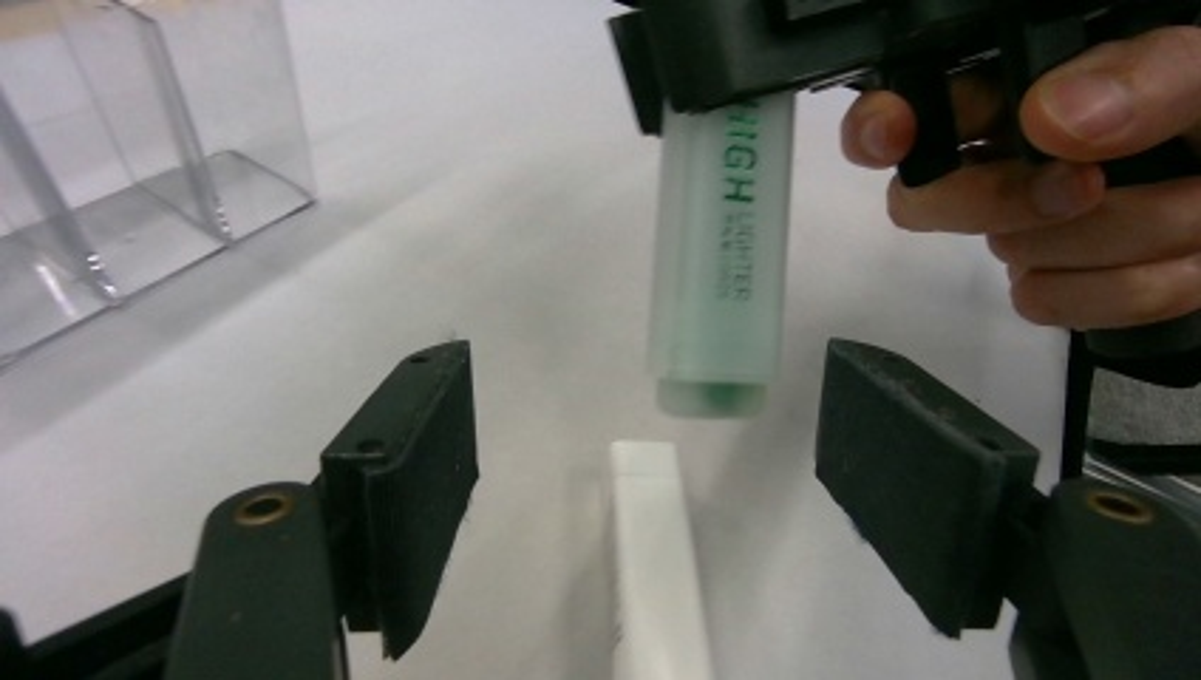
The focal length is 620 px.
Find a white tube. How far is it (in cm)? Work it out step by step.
Location: (726, 145)
Opposite edges: (658, 250), (786, 258)
Size in the image = √((786 − 658)² + (258 − 250)²) = 128 px
Actual size ≈ 2.4 cm
Distance from the camera = focal length × actual size / size in the image = 620 × 2.4 / 128 = 11.6 cm
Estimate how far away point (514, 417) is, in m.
0.194
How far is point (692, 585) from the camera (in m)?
0.144
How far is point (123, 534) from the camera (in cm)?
15.2
